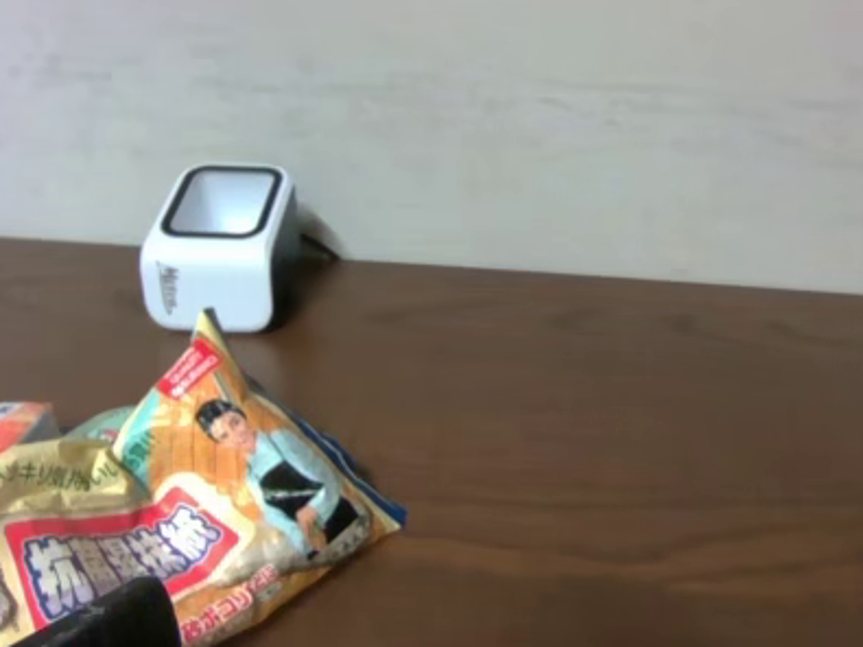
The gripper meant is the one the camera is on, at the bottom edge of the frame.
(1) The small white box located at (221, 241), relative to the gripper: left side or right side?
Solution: Left
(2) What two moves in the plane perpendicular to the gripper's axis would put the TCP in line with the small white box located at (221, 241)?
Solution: 203 millimeters left, then 40 millimeters down
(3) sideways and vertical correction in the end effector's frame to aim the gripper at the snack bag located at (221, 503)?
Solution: 121 millimeters left, then 90 millimeters down
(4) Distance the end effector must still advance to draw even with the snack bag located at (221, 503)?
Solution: 162 millimeters
